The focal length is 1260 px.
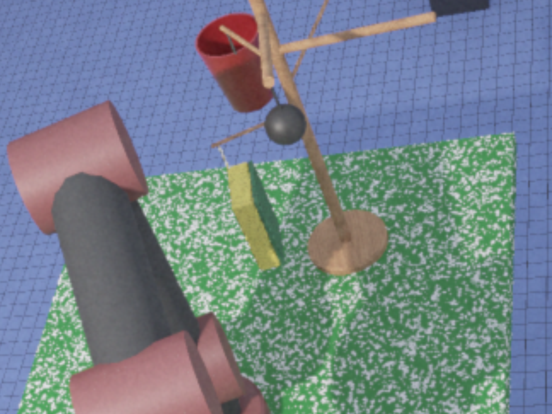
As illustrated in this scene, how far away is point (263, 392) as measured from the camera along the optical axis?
155.0 centimetres

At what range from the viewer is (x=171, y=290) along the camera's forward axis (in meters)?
1.350

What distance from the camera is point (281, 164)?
1.826 metres

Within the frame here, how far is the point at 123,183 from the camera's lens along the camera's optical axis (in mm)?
1236

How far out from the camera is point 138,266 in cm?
118.2

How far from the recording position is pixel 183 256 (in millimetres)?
1755

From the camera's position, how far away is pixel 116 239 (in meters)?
1.188

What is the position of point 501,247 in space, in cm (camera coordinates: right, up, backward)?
(27.9, -5.2, -160.2)

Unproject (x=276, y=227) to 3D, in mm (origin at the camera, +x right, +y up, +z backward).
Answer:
(1, -25, -1558)

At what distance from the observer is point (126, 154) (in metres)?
1.233
